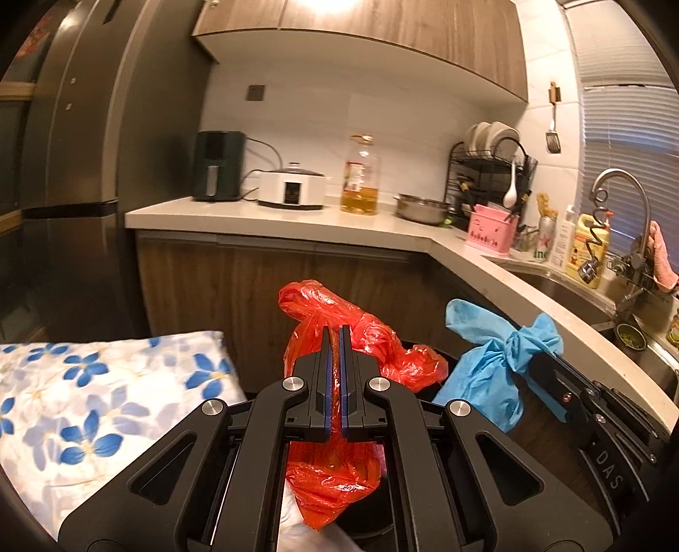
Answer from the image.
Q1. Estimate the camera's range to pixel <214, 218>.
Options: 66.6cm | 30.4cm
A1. 66.6cm

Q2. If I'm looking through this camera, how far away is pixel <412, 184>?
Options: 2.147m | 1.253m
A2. 1.253m

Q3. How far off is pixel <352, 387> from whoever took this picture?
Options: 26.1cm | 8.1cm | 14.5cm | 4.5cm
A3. 8.1cm

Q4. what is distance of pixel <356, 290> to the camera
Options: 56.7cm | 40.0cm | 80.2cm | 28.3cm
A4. 80.2cm

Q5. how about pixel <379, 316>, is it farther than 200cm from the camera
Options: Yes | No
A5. No

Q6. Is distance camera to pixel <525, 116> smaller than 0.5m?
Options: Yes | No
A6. No

